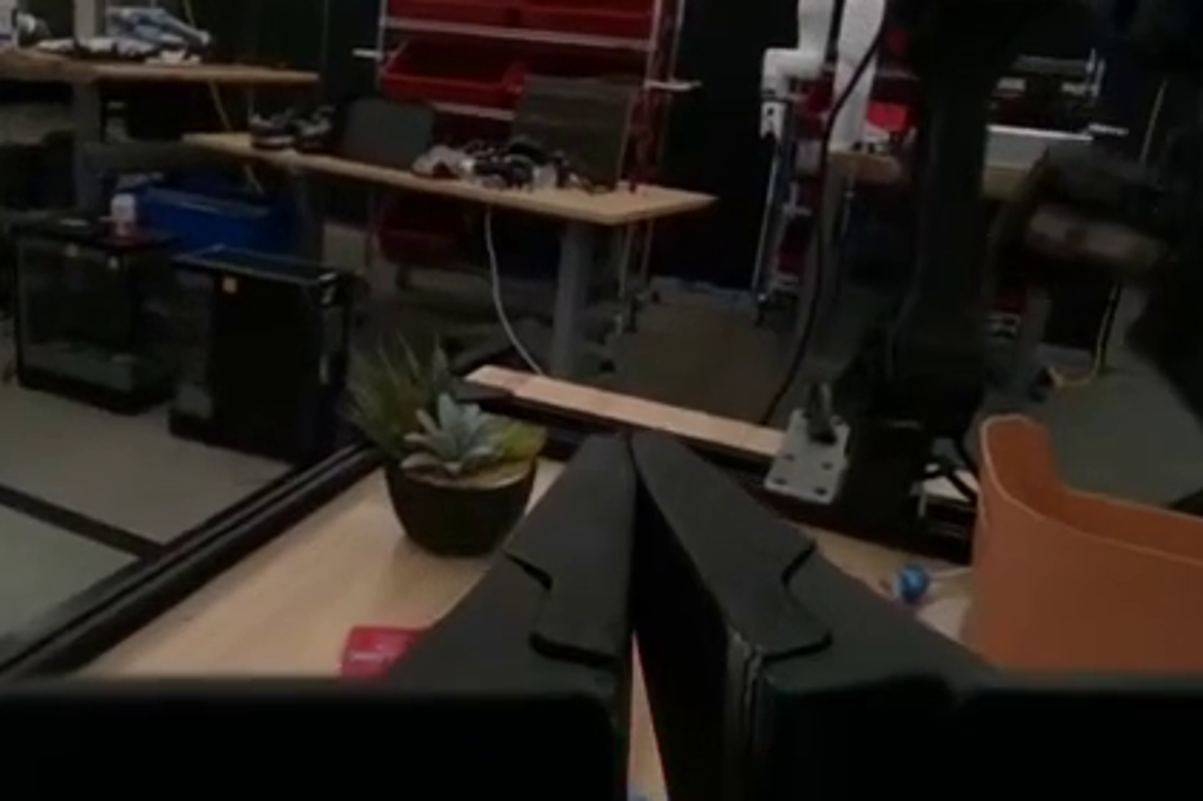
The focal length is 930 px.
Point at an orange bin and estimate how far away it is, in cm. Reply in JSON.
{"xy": [1124, 585], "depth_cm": 44.6}
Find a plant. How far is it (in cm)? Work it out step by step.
Position in the image: (463, 443)
Edges: (418, 429), (514, 465)
Apparent size = √((514 − 418)² + (465 − 429)²) = 103 px
Physical size ≈ 6.7 cm
Depth = focal length × physical size / apparent size = 930 × 6.7 / 103 = 60.5 cm
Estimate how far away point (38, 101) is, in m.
3.601
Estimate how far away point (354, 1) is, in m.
4.097
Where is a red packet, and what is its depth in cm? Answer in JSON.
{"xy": [369, 637], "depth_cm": 50.4}
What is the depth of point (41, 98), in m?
3.604
